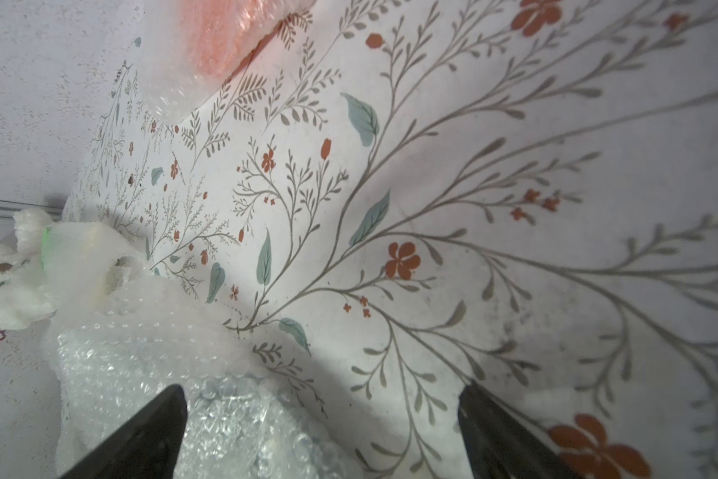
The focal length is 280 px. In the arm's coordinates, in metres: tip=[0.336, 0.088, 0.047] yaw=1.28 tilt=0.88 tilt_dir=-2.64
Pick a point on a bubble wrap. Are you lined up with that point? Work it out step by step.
Bubble wrap: at (256, 450)
Where the gripper would land if lowered vertically: (378, 376)
Gap right in the image ≈ -0.056 m
Gap up in the image ≈ -0.040 m
Image right, in the arm's axes = (cos(yaw), sin(yaw)) = (cos(1.28), sin(1.28)) = (0.287, 0.958)
Image up, in the arm's axes = (-sin(yaw), cos(yaw)) = (-0.958, 0.287)
Move = gap right × image right + gap up × image up = -0.056 × (0.287, 0.958) + (-0.040) × (-0.958, 0.287) = (0.022, -0.065) m
New position = tip + move = (0.336, 0.088) + (0.022, -0.065) = (0.358, 0.023) m
Distance to move = √(0.022² + (-0.065)²) = 0.069 m
Lined up (within 0.02 m)? 0.069 ≥ 0.02, so no
